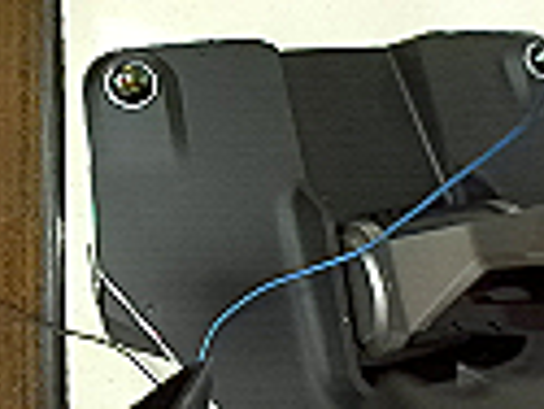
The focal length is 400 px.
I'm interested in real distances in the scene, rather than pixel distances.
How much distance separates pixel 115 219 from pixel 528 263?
1.116 feet

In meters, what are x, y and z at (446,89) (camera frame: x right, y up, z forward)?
(0.227, 0.151, 0.518)

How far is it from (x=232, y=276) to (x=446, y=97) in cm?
36.1

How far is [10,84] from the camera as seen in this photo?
2.151 feet

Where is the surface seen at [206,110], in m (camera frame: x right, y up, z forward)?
(-0.070, 0.101, 0.422)

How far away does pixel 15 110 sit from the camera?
65.2 centimetres

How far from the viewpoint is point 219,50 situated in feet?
1.443

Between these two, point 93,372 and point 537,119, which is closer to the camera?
point 537,119

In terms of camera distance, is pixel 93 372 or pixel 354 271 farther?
pixel 93 372

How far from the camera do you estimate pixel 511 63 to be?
543 millimetres

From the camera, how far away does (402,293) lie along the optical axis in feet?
1.021

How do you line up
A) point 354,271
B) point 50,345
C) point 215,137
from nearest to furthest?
point 354,271, point 215,137, point 50,345

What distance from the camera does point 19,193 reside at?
25.06 inches

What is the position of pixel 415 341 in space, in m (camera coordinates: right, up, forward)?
(0.134, -0.128, 0.371)

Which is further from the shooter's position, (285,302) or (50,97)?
(50,97)

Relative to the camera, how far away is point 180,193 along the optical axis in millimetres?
401

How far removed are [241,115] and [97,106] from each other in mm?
147

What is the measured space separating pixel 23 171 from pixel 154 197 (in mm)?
384

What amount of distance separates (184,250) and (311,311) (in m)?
0.135

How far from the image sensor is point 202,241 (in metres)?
0.392

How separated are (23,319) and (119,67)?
17.87 inches

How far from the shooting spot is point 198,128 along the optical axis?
0.417 m

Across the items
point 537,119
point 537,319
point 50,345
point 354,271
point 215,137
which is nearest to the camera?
point 537,319
